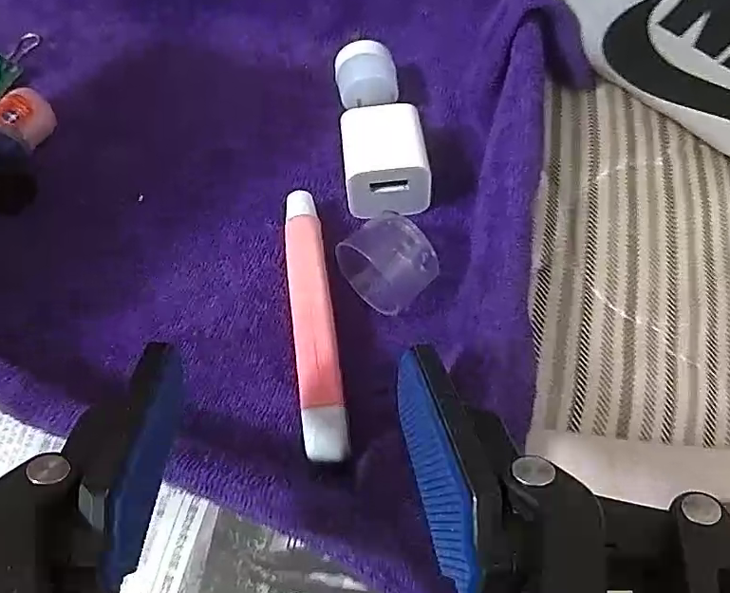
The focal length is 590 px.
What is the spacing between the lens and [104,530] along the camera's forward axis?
0.07m

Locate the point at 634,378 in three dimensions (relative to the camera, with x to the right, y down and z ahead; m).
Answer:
(0.086, 0.028, 0.171)

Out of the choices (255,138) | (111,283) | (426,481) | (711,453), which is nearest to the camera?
(426,481)

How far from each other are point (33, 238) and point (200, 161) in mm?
76

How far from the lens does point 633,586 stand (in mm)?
76

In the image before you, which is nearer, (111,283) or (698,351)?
(698,351)

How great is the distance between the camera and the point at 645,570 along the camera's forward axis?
0.07 metres

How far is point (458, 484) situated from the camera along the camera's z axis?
0.08 m

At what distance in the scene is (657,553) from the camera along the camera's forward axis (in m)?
0.07

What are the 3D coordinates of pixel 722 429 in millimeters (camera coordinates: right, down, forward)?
(115, 46, 160)

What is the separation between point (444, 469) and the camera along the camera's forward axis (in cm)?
9.0

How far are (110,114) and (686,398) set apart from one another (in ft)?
0.83

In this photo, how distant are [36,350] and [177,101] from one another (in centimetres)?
12.0

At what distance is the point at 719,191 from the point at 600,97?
0.211ft

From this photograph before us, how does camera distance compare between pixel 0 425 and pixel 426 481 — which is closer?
pixel 426 481

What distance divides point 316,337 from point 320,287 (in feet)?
0.05

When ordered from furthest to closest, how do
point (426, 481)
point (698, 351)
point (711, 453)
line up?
point (698, 351) > point (711, 453) > point (426, 481)

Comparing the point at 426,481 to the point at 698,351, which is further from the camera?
the point at 698,351

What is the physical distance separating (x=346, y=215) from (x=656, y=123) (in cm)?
13.6

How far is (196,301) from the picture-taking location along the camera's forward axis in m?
0.19

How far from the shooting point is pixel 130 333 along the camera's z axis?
0.18m

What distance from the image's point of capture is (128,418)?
89mm

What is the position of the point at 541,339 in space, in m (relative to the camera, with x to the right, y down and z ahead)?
(0.056, 0.015, 0.180)
